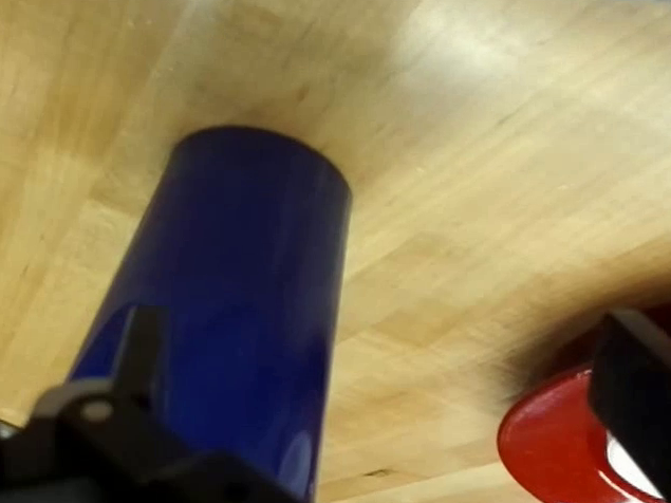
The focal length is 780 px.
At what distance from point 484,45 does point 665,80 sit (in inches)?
1.71

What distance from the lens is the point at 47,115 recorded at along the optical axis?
0.253 meters

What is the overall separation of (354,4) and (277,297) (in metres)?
0.077

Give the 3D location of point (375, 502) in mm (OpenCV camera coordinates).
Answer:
(27, 179, 561)

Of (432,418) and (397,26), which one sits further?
(432,418)

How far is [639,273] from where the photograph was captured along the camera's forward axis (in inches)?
10.50

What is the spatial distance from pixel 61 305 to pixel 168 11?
22.3 cm

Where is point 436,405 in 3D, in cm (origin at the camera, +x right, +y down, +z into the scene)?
(4.9, 7.6, 39.0)

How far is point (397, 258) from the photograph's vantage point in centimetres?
28.7

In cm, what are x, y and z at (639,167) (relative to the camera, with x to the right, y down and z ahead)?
(8.3, -2.3, 22.4)

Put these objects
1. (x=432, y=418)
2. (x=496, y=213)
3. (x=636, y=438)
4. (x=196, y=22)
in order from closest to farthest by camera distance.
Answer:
(x=636, y=438) → (x=196, y=22) → (x=496, y=213) → (x=432, y=418)

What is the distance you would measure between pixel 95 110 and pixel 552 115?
13.9 centimetres

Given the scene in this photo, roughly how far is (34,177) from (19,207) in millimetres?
29

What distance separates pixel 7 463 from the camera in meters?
0.104

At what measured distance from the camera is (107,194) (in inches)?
11.28

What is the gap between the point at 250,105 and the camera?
230mm

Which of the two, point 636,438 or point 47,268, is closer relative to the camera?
point 636,438

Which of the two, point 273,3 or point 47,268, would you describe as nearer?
point 273,3

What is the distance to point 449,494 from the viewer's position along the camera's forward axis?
0.508 meters

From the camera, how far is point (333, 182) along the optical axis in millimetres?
244

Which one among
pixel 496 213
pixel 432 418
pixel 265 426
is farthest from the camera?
pixel 432 418

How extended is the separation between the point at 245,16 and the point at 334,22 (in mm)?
24

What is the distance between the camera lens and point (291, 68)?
0.215m
